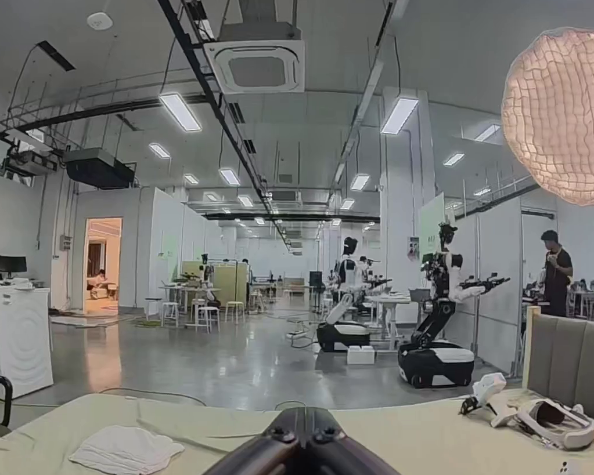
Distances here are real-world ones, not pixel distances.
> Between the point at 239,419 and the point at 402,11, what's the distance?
Around 442 cm.
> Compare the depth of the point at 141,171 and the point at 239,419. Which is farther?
The point at 141,171 is the farther one.
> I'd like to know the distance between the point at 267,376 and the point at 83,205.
Somewhere around 633 cm.
